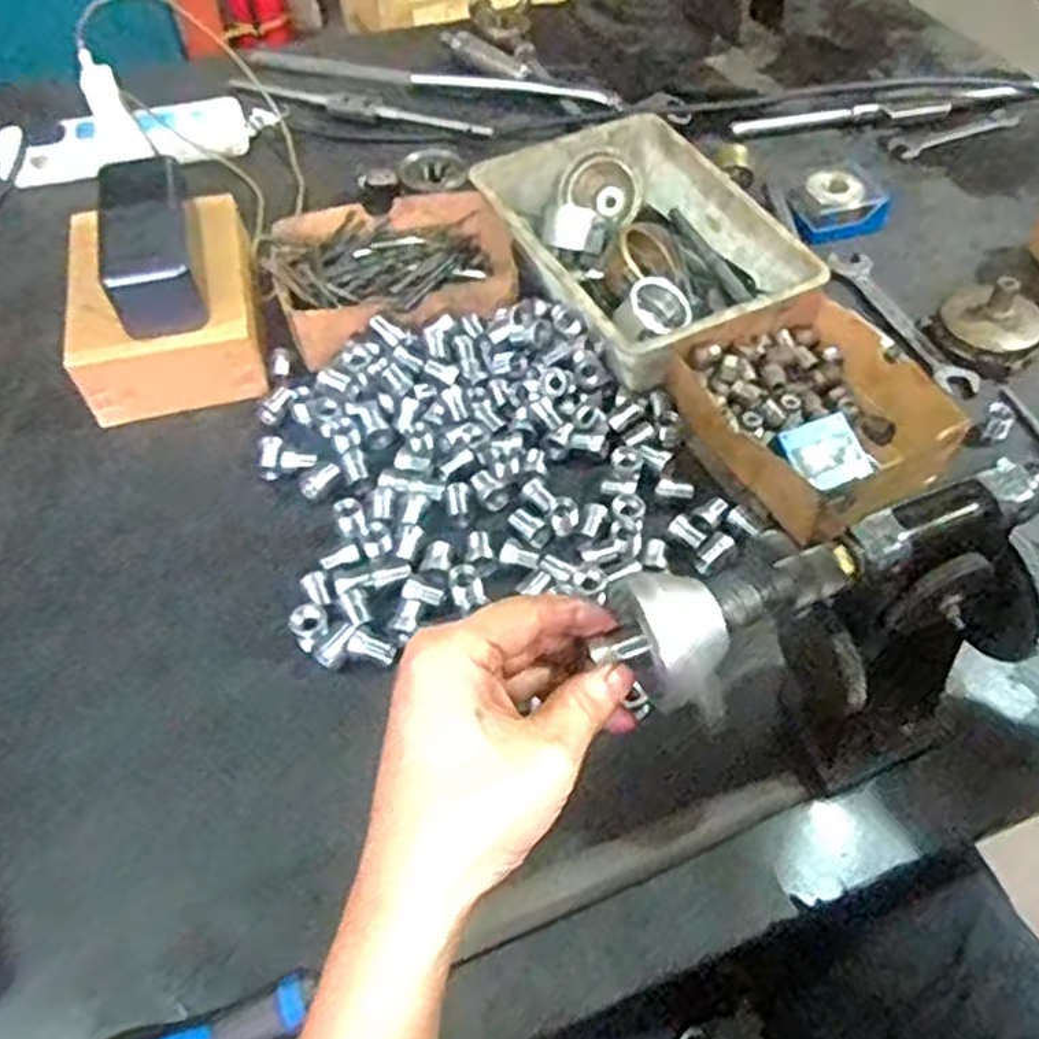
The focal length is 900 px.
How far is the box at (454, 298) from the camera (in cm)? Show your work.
Opposite edges: (278, 303), (505, 228)
Real size ≈ 18.4 cm
Size in the image = √((505 − 278)² + (303 − 228)²) = 239 px
Distance from the camera = focal length × real size ÷ size in the image = 900 × 18.4 ÷ 239 = 69.3 cm
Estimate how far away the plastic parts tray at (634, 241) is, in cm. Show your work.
Opposite edges: (513, 150), (658, 385)
Real size ≈ 21.1 cm
Size in the image = √((658 − 513)² + (385 − 150)²) = 276 px
Distance from the camera = focal length × real size ÷ size in the image = 900 × 21.1 ÷ 276 = 68.8 cm
